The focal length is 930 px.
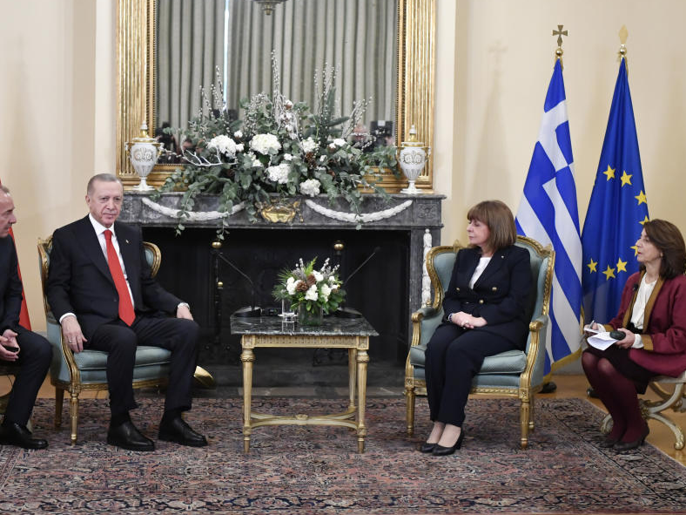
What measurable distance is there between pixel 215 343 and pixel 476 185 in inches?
89.2

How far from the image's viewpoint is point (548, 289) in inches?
206

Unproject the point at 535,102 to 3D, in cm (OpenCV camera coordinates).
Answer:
(143, -115, 699)

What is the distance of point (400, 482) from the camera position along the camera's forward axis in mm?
4297

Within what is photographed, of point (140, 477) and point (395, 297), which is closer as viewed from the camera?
point (140, 477)

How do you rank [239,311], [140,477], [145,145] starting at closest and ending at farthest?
[140,477] < [239,311] < [145,145]

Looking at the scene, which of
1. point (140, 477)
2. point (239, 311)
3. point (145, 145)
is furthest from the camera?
point (145, 145)

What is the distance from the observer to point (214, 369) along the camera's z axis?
660cm

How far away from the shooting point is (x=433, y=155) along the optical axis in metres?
6.76

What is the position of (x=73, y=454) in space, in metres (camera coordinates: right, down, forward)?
(-1.34, 0.98, 4.60)

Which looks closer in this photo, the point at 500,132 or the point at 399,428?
the point at 399,428

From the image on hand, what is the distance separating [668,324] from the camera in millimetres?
5032

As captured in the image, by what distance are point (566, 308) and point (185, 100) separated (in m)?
3.01

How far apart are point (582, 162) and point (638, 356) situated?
8.13ft

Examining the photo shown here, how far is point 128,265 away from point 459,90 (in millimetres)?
2998

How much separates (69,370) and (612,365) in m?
2.84

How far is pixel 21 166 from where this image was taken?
6703 mm

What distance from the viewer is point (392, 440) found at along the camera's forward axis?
5036 mm

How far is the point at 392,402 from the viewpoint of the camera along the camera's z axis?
603 cm

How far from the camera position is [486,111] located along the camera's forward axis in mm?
6989

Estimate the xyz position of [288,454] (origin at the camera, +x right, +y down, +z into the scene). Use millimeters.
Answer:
(-274, 991, 4702)

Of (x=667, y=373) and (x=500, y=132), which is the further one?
(x=500, y=132)

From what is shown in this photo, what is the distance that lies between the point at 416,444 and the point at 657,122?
3.54 metres
